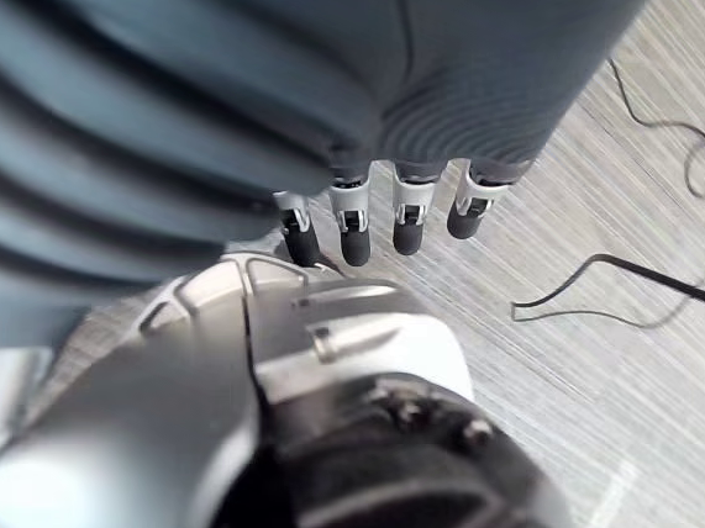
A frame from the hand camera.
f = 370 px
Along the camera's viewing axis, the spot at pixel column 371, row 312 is 8.9 centimetres out.
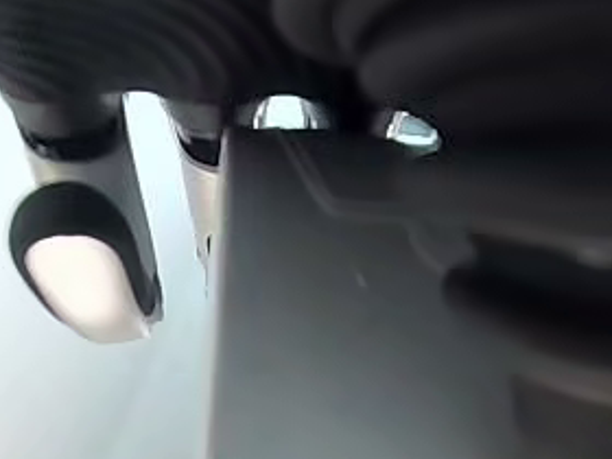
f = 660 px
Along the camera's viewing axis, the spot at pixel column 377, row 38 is 6.4 centimetres out.
